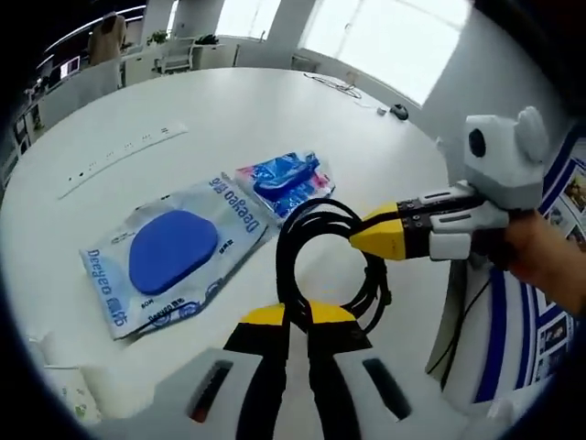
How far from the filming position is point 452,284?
1319 mm

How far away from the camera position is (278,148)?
1.148 feet

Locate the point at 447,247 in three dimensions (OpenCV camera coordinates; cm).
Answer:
(10.1, 1.9, 10.1)

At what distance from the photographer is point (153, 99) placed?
1.196ft

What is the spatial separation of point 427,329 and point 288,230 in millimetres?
261

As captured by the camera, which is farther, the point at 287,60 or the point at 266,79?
the point at 287,60

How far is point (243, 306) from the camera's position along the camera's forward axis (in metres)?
0.169

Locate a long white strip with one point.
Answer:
[124, 156]

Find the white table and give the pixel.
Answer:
[229, 110]

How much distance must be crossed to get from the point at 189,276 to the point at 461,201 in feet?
0.868

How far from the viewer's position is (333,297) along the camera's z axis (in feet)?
0.670

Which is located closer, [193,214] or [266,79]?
[193,214]

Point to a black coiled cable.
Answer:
(286, 251)

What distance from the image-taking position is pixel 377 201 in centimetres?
34.7

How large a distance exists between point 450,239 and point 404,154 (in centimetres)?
61.8

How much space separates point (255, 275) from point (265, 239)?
0.047m

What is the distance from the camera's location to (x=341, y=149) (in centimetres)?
42.9

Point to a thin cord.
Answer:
(398, 113)

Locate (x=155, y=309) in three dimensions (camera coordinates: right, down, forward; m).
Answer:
(-0.131, 0.083, 0.126)

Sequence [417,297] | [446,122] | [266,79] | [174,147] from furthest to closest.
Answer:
[446,122]
[266,79]
[174,147]
[417,297]

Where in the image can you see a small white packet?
[69,385]

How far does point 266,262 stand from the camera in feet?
0.678
